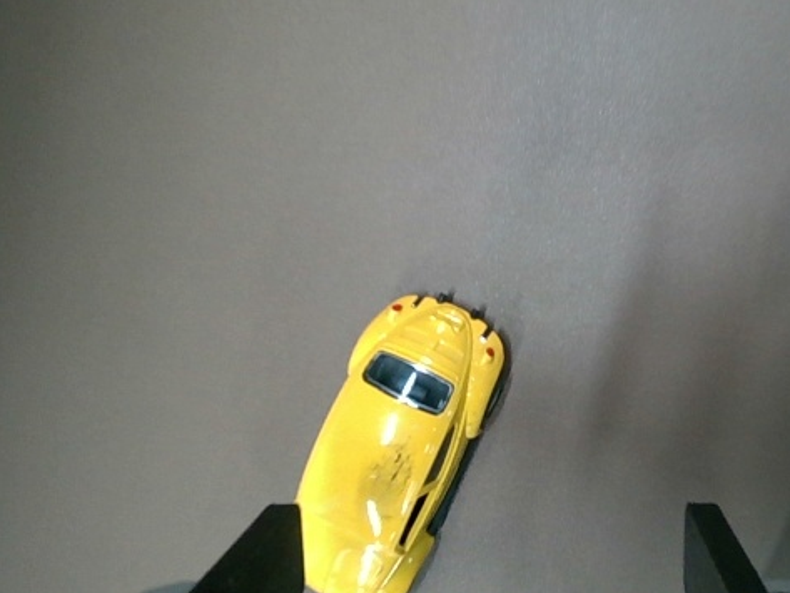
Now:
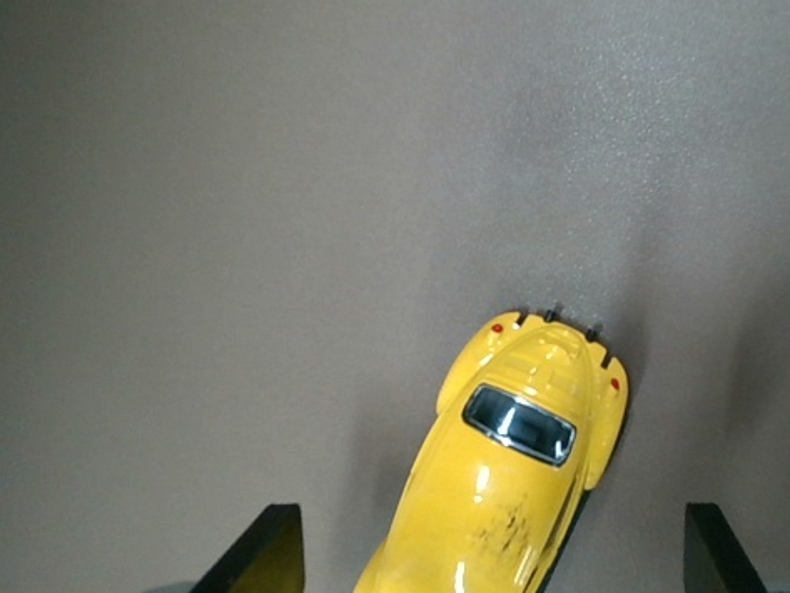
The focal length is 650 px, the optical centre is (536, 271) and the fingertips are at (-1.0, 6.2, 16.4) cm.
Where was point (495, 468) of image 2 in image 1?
[387, 416]
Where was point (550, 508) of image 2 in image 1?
[430, 448]
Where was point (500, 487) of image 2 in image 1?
[390, 431]
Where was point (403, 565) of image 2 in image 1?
[313, 494]
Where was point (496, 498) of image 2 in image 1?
[387, 439]
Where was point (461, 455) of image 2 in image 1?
[360, 407]
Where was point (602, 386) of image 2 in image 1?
[479, 354]
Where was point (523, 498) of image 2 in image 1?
[408, 439]
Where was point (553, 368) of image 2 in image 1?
[438, 339]
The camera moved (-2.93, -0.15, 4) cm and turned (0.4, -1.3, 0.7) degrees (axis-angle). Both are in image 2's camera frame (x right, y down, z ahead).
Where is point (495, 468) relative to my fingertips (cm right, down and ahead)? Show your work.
Match in image 1: (387, 416)
Lens distortion: small
Corrected for the turn = (387, 416) rotated by (-0.4, 1.3, -0.7) degrees = (404, 422)
Parallax in x = 404 − 495 = -91 px
Pixels from centre = 404 − 536 = -132 px
Depth = (focal length × move right − pixels from centre × move ahead) / parallax = (650 × (-2.93) − (-132) × 4) / (-91) = (-1904.5 − (-528)) / (-91) = -1376.5 / (-91) = 15.1 cm
Right of the camera = (x − centre x) × depth / focal length = (495 − 536) × 15.1 / 650 = -1.0 cm
Down from the camera = (y − centre y) × depth / focal length = (468 − 271) × 15.1 / 650 = 4.6 cm
Offset = (right, down, depth) − fingertips = (-1.0, 4.6, 15.1) − (-1.0, 6.2, 16.4) = (0.0, -1.6, -1.3) cm
Between the fingers? maybe
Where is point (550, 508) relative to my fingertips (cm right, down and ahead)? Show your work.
Match in image 1: (430, 448)
Lens distortion: small
Corrected for the turn = (430, 448) rotated by (-0.4, 1.3, -0.7) degrees = (447, 453)
Parallax in x = 447 − 550 = -103 px
Pixels from centre = 447 − 536 = -89 px
Depth = (focal length × move right − pixels from centre × move ahead) / parallax = (650 × (-2.93) − (-89) × 4) / (-103) = (-1904.5 − (-356)) / (-103) = -1548.5 / (-103) = 15.0 cm
Right of the camera = (x − centre x) × depth / focal length = (550 − 536) × 15.0 / 650 = 0.3 cm
Down from the camera = (y − centre y) × depth / focal length = (508 − 271) × 15.0 / 650 = 5.5 cm
Offset = (right, down, depth) − fingertips = (0.3, 5.5, 15.0) − (-1.0, 6.2, 16.4) = (1.3, -0.7, -1.4) cm
Between the fingers? yes
